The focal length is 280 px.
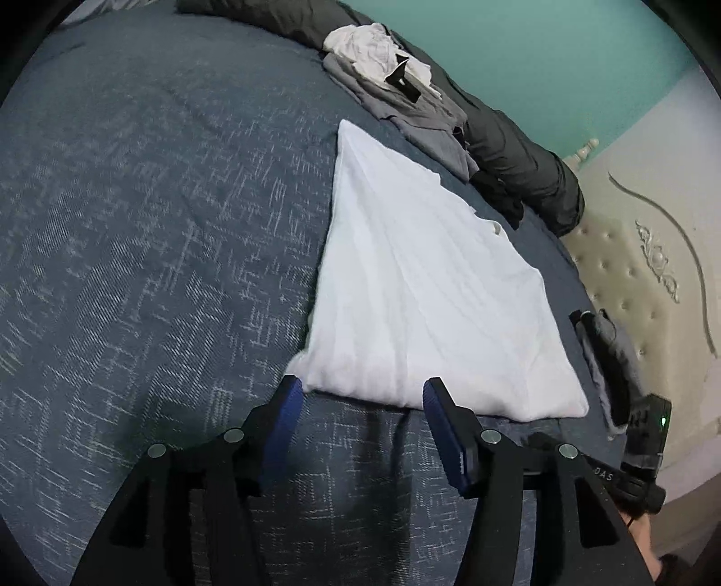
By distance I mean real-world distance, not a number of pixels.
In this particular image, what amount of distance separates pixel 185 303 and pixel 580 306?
39.92 inches

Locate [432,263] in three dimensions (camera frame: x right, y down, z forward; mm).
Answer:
(63, -39, 245)

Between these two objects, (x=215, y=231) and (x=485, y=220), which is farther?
(x=485, y=220)

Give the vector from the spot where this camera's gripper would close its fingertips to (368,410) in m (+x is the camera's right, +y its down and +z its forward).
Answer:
(0.004, 0.027, 0.024)

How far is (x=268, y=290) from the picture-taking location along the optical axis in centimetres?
14.7

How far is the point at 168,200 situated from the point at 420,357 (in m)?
0.187

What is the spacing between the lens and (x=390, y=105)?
48.8cm

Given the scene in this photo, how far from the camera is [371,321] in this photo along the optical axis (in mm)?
165

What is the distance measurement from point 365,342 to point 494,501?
0.114 metres

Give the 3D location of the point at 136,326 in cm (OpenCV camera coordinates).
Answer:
(-10.1, 0.9, 9.3)

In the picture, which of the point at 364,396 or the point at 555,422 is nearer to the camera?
the point at 364,396

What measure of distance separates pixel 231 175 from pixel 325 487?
198 millimetres

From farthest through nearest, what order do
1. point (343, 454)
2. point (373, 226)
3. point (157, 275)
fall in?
point (373, 226), point (343, 454), point (157, 275)

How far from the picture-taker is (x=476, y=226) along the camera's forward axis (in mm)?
401

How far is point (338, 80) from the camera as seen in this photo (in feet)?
1.411

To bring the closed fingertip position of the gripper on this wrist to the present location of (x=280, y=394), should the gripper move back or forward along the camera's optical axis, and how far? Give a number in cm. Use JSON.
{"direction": "back", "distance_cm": 3.5}

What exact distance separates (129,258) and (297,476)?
0.439 ft

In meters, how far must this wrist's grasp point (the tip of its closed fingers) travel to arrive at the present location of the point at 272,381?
0.044

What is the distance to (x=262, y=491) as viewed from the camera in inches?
2.44

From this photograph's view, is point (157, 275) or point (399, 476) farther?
point (399, 476)

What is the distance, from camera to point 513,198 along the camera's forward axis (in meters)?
0.682

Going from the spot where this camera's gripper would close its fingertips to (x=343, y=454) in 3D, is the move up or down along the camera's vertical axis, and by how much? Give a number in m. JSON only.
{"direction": "down", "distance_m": 0.042}

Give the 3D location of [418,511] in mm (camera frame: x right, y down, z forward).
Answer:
(34, 126, 134)

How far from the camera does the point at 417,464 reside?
0.154 metres

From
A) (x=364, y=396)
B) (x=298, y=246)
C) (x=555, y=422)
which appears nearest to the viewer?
(x=364, y=396)

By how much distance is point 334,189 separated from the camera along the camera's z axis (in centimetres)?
21.7

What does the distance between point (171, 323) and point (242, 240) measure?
0.215ft
